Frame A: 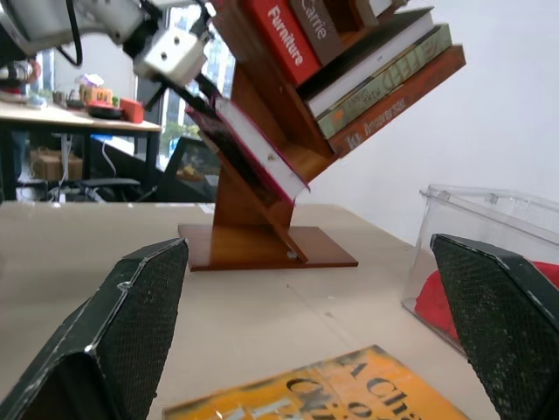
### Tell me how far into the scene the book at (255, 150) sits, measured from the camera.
Roughly 44.3 centimeters.

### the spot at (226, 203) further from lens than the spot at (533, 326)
Yes.

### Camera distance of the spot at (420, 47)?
Roughly 49.6 centimeters.

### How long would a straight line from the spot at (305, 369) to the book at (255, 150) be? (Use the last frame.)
Roughly 26.3 centimeters.

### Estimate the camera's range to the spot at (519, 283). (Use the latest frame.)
Roughly 6.6 centimeters.

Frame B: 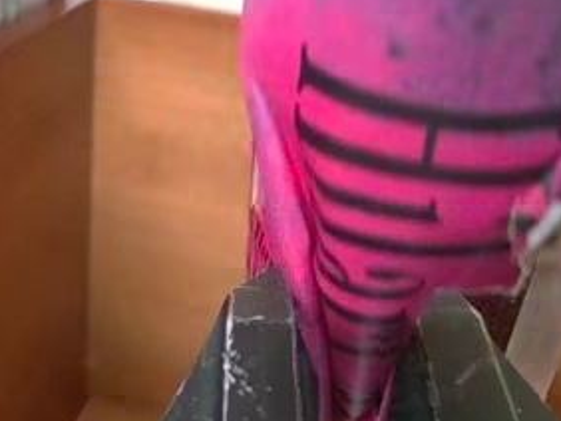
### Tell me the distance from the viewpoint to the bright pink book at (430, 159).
Roughly 5.6 centimeters.

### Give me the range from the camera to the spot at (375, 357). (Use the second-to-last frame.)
Roughly 34.9 centimeters.

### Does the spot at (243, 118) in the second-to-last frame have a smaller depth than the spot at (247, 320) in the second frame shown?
No.

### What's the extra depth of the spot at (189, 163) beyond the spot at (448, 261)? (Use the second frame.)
Roughly 20.6 centimeters.

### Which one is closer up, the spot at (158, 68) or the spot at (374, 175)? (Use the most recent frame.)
The spot at (374, 175).

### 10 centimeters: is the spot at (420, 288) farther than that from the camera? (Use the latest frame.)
No.

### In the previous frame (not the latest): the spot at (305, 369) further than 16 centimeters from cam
Yes.

